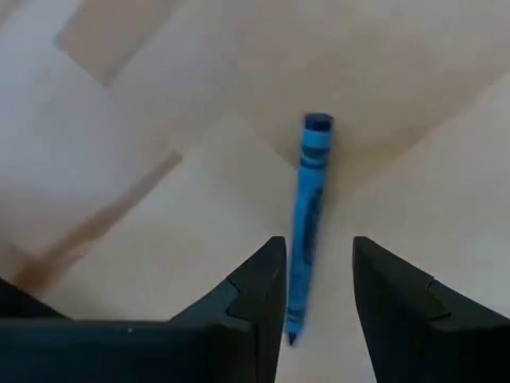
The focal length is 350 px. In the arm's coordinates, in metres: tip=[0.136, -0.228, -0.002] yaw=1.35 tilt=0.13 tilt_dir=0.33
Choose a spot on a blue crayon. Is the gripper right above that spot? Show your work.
Blue crayon: at (316, 142)
Where the gripper would land: (321, 246)
Gap right in the image ≈ -0.003 m
Gap up in the image ≈ 0.036 m
Image right, in the arm's axes = (cos(yaw), sin(yaw)) = (cos(1.35), sin(1.35)) = (0.219, 0.976)
Image up, in the arm's axes = (-sin(yaw), cos(yaw)) = (-0.976, 0.219)
Move = gap right × image right + gap up × image up = -0.003 × (0.219, 0.976) + 0.036 × (-0.976, 0.219) = (-0.036, 0.005) m
Target = tip + move = (0.136, -0.228) + (-0.036, 0.005) = (0.100, -0.223) m
Distance to move = √((-0.036)² + 0.005²) = 0.036 m
Lined up (within 0.02 m)? 0.036 ≥ 0.02, so no
